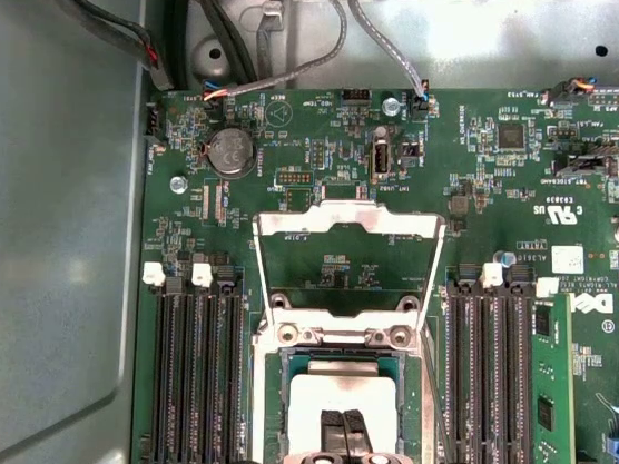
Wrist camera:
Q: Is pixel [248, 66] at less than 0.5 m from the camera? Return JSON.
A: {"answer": true}
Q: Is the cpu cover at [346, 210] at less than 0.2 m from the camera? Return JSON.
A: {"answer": true}
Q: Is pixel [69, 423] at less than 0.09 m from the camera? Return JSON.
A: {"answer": false}
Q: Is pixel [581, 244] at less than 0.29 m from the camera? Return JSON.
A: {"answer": true}
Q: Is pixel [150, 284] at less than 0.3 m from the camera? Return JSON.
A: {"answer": true}
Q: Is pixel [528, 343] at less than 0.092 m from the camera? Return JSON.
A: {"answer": false}
